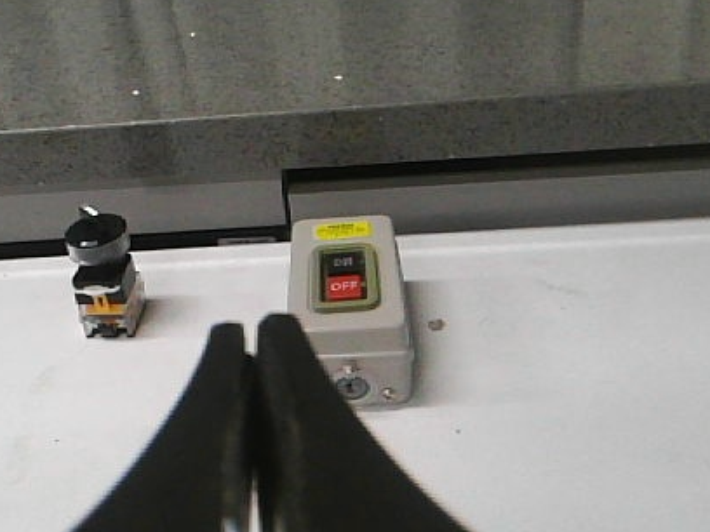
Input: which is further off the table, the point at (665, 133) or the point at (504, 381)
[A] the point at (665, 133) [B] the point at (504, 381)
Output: [A]
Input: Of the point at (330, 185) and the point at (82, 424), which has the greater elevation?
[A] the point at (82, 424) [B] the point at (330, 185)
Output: [B]
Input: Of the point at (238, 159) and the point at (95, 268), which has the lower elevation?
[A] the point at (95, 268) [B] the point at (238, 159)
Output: [A]
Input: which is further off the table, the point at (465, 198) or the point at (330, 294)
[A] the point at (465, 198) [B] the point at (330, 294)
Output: [B]
